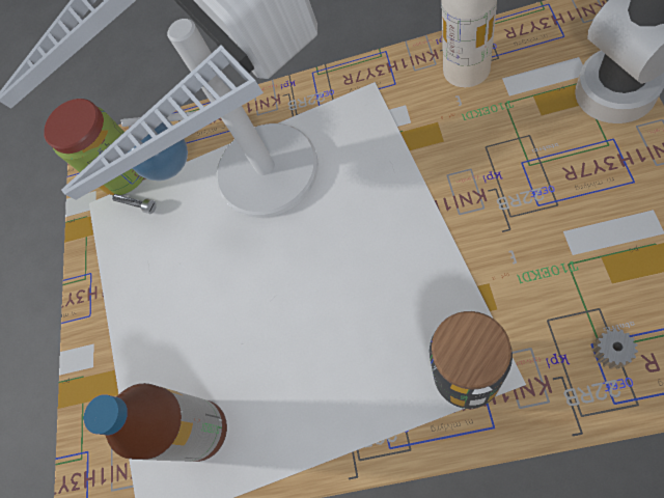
Is the separation between point (177, 164) and the camera under 800 millimeters?
Yes
quick q: the bolt seen at (143, 204) under 1000 millimeters from the cam?
Yes
Give the depth of the jar seen at (470, 358) relative to the camera. (Unit: millimeters) A rough figure will do. Just the number.
422
Is the distance from the camera to point (439, 285) smaller than the distance from the camera to the gear seen at (620, 351)?
No
